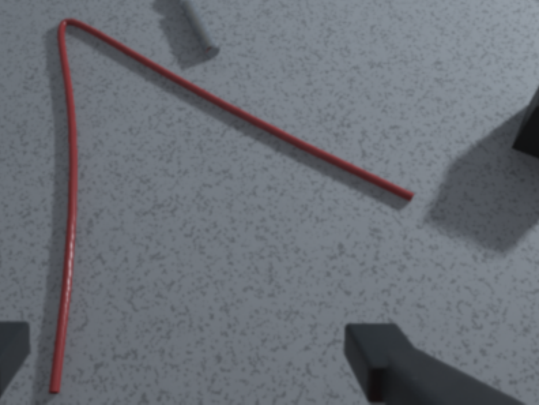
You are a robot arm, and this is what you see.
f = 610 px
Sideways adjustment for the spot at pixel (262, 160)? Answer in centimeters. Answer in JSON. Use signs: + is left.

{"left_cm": -3.4}

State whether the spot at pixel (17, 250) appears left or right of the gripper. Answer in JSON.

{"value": "left"}

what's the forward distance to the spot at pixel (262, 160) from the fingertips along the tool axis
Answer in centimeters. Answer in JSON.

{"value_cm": 21.5}

